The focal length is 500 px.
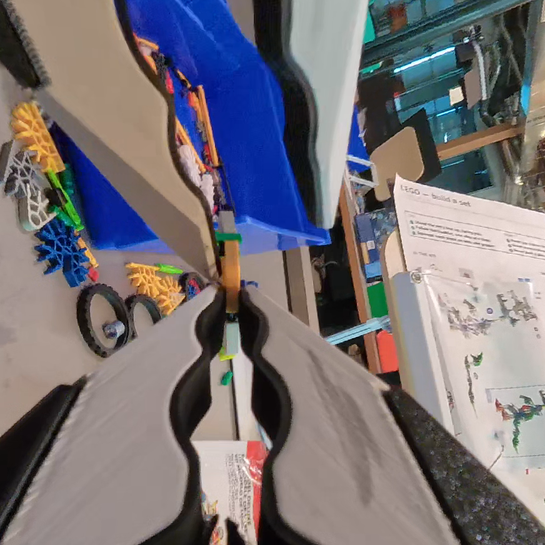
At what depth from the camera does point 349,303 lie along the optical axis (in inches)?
86.37

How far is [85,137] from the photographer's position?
0.110 metres

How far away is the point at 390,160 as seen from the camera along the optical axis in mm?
2514

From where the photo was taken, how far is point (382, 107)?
2.874 meters

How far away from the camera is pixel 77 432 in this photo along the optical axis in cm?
8.0

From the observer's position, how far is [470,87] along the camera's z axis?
254.4 cm

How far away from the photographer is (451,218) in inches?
22.49

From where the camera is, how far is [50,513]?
0.065m
